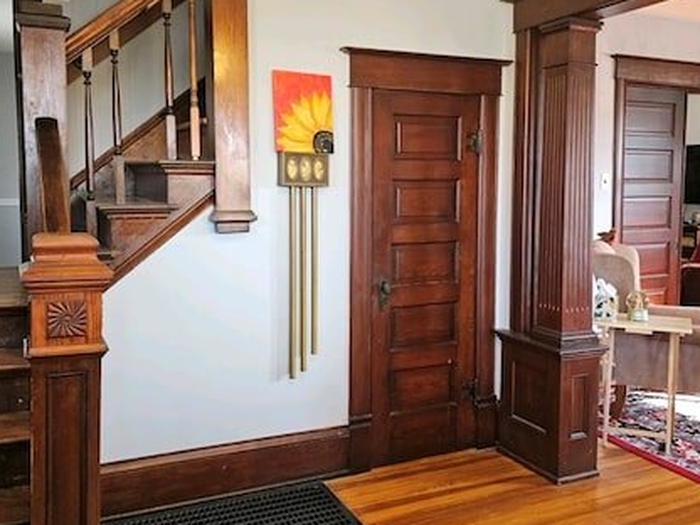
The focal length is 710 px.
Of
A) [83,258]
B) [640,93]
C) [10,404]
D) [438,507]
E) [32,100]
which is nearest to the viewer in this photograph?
[83,258]

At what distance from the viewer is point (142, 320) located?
10.4 feet

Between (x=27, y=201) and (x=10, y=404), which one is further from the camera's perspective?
(x=27, y=201)

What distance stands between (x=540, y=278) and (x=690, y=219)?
231 inches

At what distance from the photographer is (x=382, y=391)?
368 cm

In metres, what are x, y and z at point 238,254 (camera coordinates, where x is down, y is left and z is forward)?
(-0.04, 0.51, 3.30)

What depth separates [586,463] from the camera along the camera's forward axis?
353cm

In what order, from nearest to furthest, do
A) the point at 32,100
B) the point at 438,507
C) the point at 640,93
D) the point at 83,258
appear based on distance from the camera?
the point at 83,258 < the point at 32,100 < the point at 438,507 < the point at 640,93

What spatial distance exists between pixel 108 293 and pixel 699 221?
7472 millimetres

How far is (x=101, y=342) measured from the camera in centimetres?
192

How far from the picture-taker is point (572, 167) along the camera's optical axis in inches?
136

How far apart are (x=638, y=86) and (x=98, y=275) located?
16.2 ft

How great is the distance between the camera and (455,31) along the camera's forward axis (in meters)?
3.64

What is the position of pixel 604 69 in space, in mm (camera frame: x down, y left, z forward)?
(-1484, -1964, 5339)

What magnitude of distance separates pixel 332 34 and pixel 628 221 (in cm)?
345

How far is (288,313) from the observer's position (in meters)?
3.44

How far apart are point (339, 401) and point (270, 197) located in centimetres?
107

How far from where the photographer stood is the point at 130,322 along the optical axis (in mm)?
3150

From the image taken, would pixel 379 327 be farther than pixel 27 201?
Yes

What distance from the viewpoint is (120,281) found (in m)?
3.10

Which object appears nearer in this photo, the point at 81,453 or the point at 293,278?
the point at 81,453

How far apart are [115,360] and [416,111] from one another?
185cm

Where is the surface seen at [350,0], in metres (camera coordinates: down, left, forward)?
(-1.27, -0.01, 3.42)
